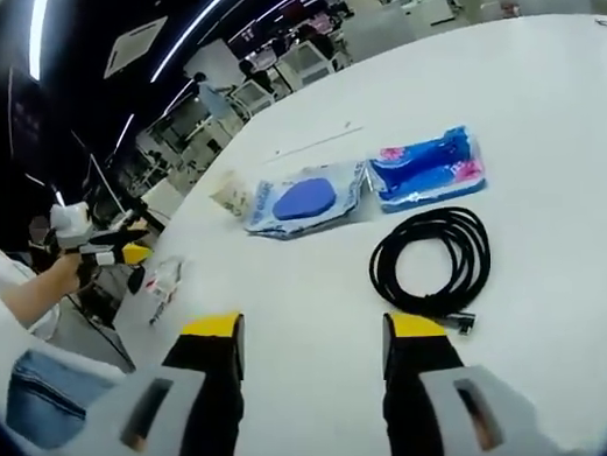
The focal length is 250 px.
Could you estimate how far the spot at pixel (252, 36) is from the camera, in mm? Approximately 2688 mm.
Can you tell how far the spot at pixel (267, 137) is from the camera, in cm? Approximately 75.3 cm.
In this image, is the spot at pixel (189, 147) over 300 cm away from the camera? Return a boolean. True
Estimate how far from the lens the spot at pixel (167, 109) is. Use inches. Approximately 173.6 in.
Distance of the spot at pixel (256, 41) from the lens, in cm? Approximately 273.4 cm.
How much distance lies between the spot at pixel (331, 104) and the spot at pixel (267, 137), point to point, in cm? Approximately 24.3 cm.
